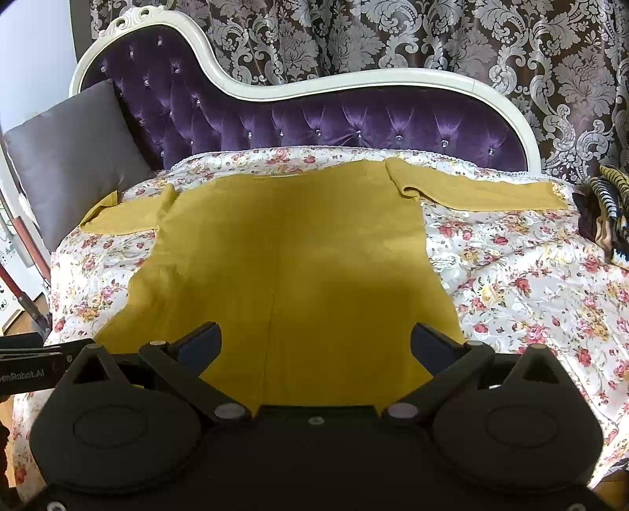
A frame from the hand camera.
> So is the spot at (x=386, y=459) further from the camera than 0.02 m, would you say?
Yes.
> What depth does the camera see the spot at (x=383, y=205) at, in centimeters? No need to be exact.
About 42 cm.
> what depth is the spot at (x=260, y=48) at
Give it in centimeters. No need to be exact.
Its depth is about 61 cm.
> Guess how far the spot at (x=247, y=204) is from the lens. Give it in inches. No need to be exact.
I'd say 19 in.
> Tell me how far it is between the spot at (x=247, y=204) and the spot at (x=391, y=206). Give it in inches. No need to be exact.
Close to 9 in.
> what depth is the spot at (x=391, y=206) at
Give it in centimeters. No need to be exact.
Roughly 41 cm.
